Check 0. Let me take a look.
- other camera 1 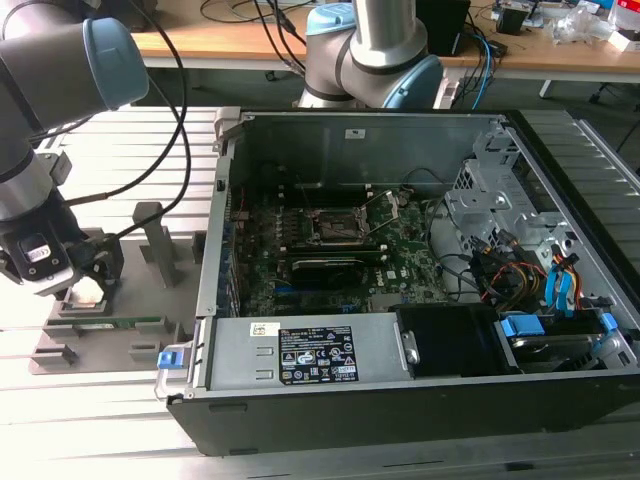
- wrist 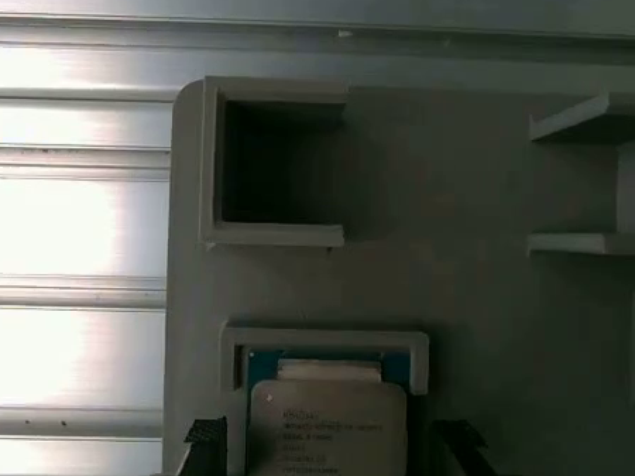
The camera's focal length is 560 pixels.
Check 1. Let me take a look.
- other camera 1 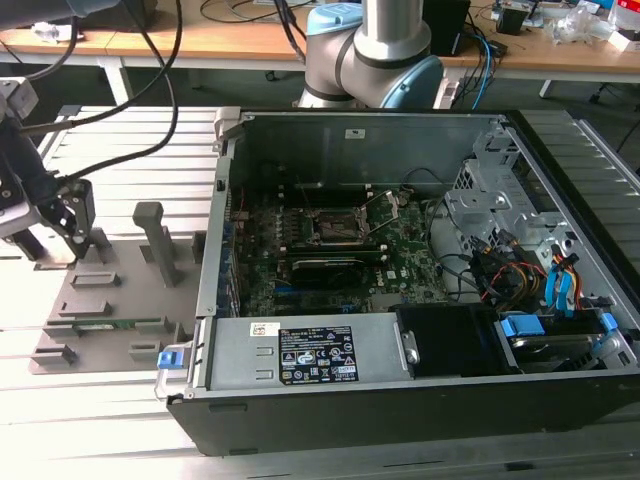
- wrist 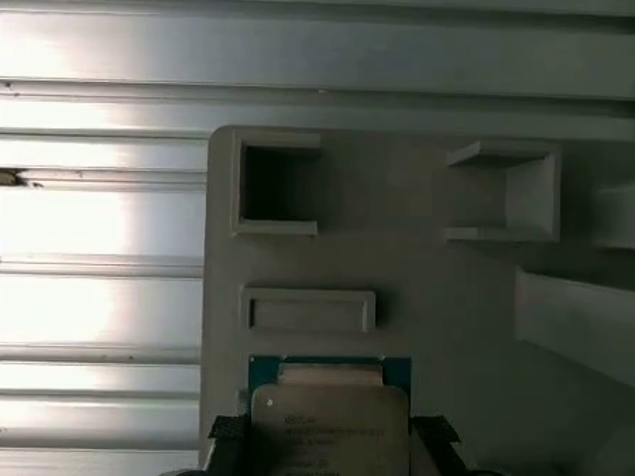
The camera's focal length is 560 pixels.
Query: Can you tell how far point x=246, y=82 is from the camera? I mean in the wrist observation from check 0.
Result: Approximately 12.7 cm.
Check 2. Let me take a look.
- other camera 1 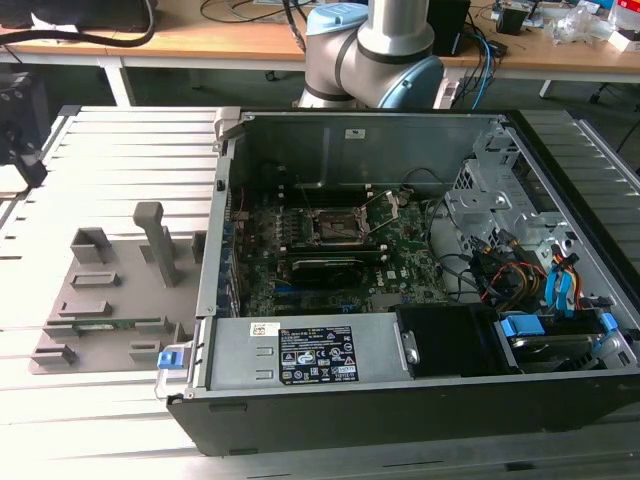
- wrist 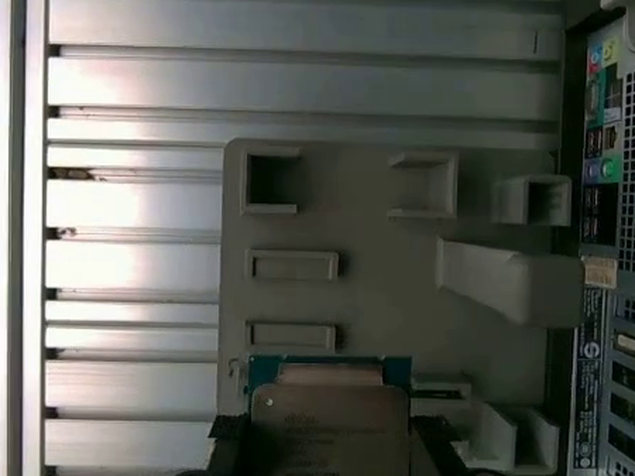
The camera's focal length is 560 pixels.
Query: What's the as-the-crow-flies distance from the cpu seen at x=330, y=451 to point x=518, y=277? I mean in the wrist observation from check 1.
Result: Approximately 14.4 cm.
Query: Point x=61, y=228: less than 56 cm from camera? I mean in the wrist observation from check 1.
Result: Yes.
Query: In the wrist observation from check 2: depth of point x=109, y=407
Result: Approximately 36.7 cm.
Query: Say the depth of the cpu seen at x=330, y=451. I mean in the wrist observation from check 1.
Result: Approximately 14.7 cm.
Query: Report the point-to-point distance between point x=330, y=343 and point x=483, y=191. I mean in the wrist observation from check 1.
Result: Approximately 9.7 cm.
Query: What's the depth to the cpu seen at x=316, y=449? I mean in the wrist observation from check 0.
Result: Approximately 15.2 cm.
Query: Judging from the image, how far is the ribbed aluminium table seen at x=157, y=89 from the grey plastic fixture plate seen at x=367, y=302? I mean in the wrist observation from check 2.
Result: Approximately 19.5 cm.
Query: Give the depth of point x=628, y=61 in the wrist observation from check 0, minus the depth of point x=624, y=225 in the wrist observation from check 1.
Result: -6.1 cm.
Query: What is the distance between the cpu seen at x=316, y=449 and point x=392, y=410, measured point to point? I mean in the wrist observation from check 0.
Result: Approximately 2.3 cm.
